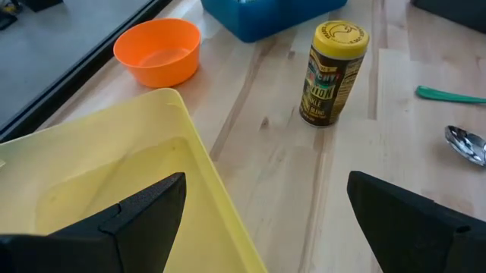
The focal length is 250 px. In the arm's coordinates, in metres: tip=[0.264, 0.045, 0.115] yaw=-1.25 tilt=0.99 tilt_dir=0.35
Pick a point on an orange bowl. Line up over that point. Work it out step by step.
Orange bowl: at (156, 48)
Spot straight below the gripper: (264, 250)
Offset right in the image ≈ -0.158 m
Offset up in the image ≈ 0.295 m
Image right, in the arm's axes = (cos(yaw), sin(yaw)) = (cos(-1.25), sin(-1.25)) = (0.315, -0.949)
Image up, in the arm's axes = (-sin(yaw), cos(yaw)) = (0.949, 0.315)
Move = offset right * image right + offset up * image up = -0.158 * (0.315, -0.949) + 0.295 * (0.949, 0.315) = (0.230, 0.243) m
Goal = tip + move = (0.264, 0.045) + (0.230, 0.243) = (0.494, 0.288) m
Length of the move = sqrt(0.230^2 + 0.243^2) = 0.335 m
Lined up before moving (within 0.02 m)? 0.335 >= 0.02, so no
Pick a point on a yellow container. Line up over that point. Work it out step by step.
Yellow container: at (83, 163)
Spot straight below the gripper: (264, 250)
Offset right in the image ≈ -0.190 m
Offset up in the image ≈ 0.085 m
Image right, in the arm's axes = (cos(yaw), sin(yaw)) = (cos(-1.25), sin(-1.25)) = (0.315, -0.949)
Image up, in the arm's axes = (-sin(yaw), cos(yaw)) = (0.949, 0.315)
Move = offset right * image right + offset up * image up = -0.190 * (0.315, -0.949) + 0.085 * (0.949, 0.315) = (0.021, 0.207) m
Goal = tip + move = (0.264, 0.045) + (0.021, 0.207) = (0.285, 0.252) m
Length of the move = sqrt(0.021^2 + 0.207^2) = 0.208 m
Lined up before moving (within 0.02 m)? 0.208 >= 0.02, so no
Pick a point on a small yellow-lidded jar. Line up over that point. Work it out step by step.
Small yellow-lidded jar: at (342, 39)
Spot straight below the gripper: (264, 250)
Offset right in the image ≈ 0.072 m
Offset up in the image ≈ 0.148 m
Image right, in the arm's axes = (cos(yaw), sin(yaw)) = (cos(-1.25), sin(-1.25)) = (0.315, -0.949)
Image up, in the arm's axes = (-sin(yaw), cos(yaw)) = (0.949, 0.315)
Move = offset right * image right + offset up * image up = 0.072 * (0.315, -0.949) + 0.148 * (0.949, 0.315) = (0.163, -0.022) m
Goal = tip + move = (0.264, 0.045) + (0.163, -0.022) = (0.427, 0.023) m
Length of the move = sqrt(0.163^2 + (-0.022)^2) = 0.164 m
Lined up before moving (within 0.02 m)? 0.164 >= 0.02, so no
